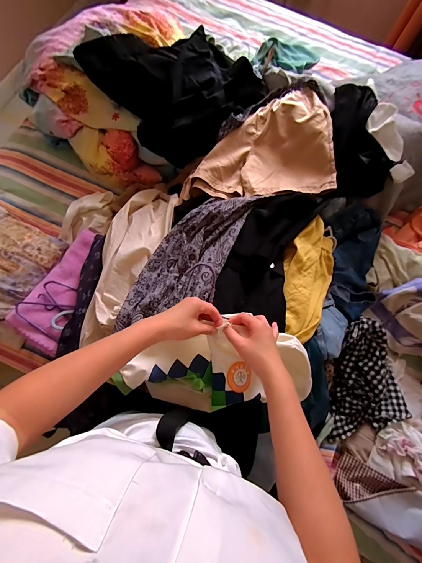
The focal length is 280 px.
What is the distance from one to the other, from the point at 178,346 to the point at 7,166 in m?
0.902

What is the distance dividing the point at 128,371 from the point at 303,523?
1.175 ft

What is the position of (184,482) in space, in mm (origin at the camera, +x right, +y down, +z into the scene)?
(-22, 162, 225)

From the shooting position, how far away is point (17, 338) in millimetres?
768

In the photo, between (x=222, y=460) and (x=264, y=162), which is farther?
(x=264, y=162)

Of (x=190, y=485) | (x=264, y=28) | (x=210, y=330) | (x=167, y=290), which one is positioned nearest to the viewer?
(x=190, y=485)

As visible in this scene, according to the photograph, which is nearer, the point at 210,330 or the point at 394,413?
the point at 210,330

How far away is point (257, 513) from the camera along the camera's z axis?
229mm

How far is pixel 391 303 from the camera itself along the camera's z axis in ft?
2.661

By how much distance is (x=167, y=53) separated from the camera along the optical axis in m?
0.772

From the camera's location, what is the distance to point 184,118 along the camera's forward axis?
75.6 centimetres

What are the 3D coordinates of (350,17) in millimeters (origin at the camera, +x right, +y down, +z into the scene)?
(837, -1584, 1674)

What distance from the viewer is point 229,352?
507 millimetres

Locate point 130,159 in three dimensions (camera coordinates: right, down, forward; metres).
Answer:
(-0.249, -0.375, 0.855)

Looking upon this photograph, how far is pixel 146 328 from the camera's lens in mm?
415

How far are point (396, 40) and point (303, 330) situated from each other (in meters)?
1.814

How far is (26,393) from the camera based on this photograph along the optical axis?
32.7 cm

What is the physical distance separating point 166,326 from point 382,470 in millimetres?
717

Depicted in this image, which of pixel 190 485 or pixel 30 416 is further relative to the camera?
pixel 30 416

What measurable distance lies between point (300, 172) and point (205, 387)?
596 mm

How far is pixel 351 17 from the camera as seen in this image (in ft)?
5.478

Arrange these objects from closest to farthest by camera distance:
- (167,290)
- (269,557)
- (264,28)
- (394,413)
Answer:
1. (269,557)
2. (167,290)
3. (394,413)
4. (264,28)

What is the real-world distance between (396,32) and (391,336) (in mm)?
1650
